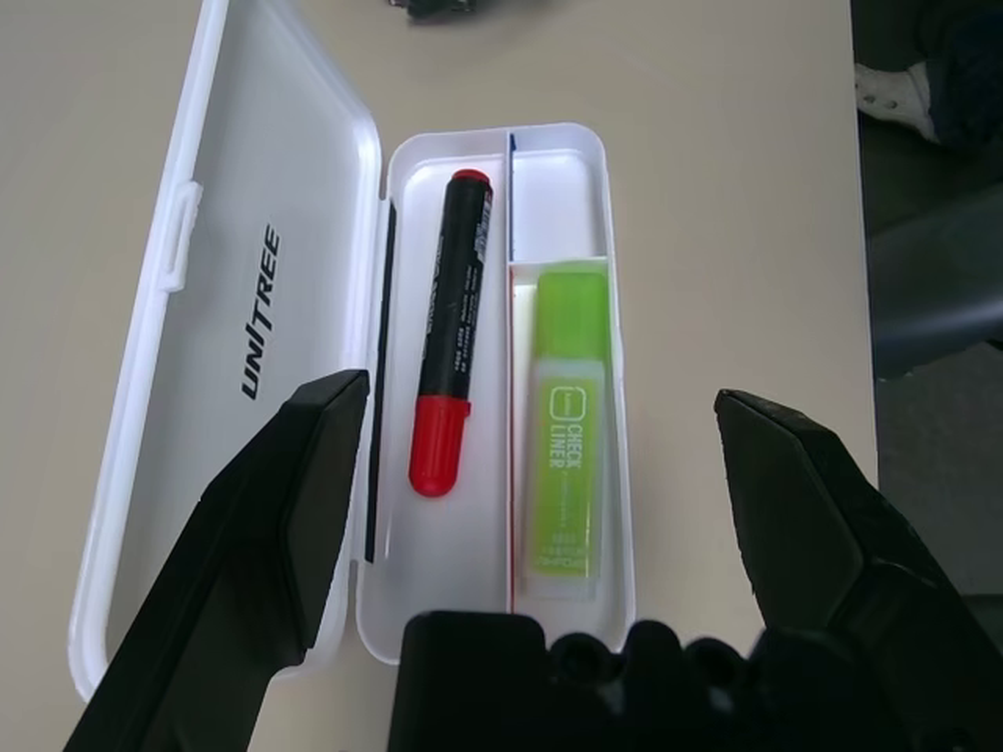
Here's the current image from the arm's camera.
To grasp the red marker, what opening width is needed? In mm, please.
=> 17
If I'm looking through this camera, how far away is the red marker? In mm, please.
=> 216
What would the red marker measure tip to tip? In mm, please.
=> 123
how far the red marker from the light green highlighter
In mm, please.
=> 52
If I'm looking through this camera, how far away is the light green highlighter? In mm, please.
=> 204
